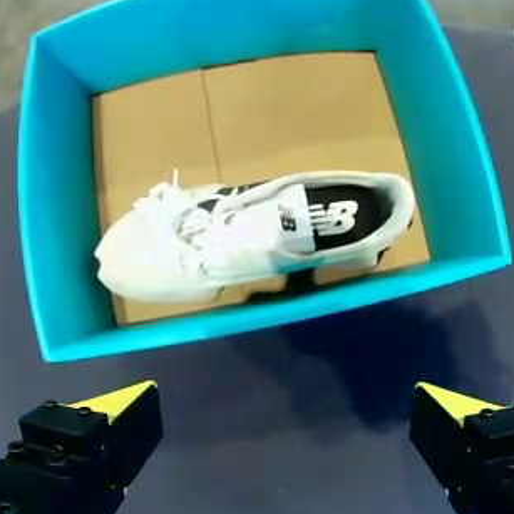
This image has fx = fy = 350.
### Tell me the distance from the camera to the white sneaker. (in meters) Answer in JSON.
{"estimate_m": 0.263}

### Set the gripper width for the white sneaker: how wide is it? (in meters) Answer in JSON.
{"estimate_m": 0.079}

